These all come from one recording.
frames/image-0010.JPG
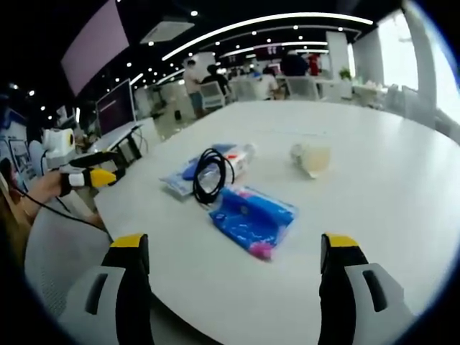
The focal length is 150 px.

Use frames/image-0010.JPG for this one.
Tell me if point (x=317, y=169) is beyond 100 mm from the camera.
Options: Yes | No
Yes

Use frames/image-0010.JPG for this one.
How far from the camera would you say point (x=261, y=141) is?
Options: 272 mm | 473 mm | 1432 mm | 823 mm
473 mm

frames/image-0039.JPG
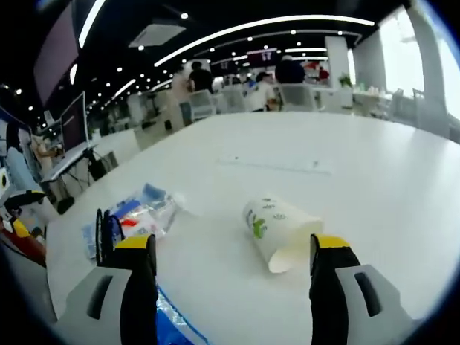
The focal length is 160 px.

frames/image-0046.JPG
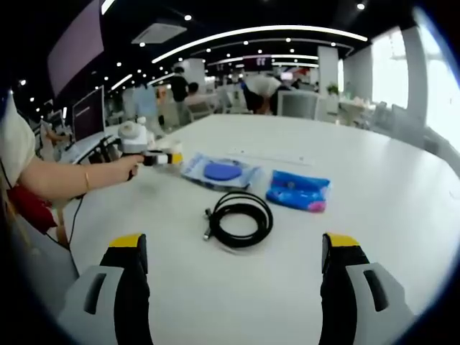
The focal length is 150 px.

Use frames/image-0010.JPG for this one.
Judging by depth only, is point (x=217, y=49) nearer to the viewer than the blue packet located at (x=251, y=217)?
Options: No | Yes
No

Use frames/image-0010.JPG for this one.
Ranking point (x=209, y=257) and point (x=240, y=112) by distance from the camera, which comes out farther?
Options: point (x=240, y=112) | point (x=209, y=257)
point (x=240, y=112)

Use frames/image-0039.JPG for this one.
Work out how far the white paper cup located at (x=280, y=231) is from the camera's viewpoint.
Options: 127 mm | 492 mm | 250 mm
127 mm

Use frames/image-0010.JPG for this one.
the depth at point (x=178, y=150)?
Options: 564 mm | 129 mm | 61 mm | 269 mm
564 mm

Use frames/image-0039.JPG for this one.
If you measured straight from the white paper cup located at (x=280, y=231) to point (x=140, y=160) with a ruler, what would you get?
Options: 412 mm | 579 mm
579 mm

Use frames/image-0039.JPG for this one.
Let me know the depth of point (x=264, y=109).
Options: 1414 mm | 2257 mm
2257 mm

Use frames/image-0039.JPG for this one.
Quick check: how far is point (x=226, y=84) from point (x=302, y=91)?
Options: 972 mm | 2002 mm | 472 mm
2002 mm

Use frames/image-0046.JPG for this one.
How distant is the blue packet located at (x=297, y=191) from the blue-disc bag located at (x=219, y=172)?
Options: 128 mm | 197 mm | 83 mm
197 mm

